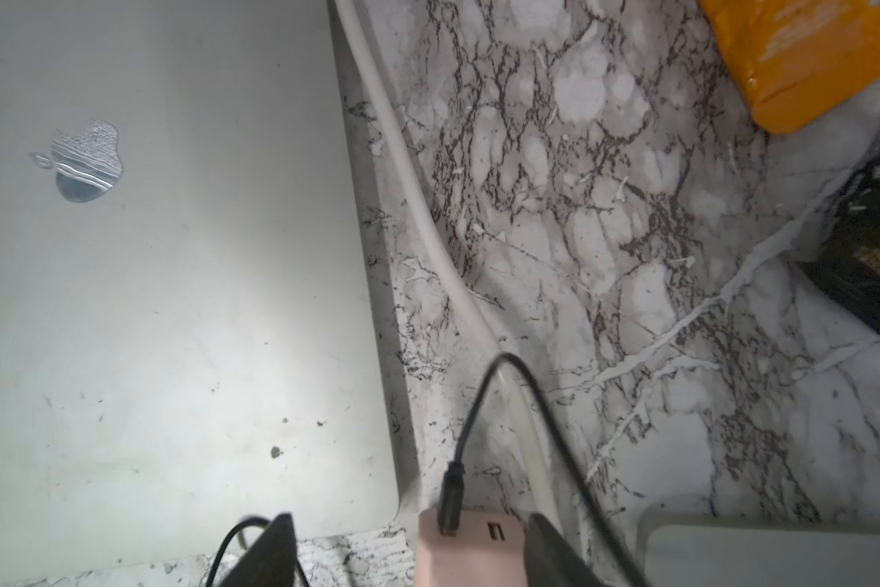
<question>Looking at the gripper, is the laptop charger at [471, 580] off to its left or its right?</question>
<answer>Right.</answer>
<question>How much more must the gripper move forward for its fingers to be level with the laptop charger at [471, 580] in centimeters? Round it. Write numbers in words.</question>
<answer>Two centimetres.</answer>
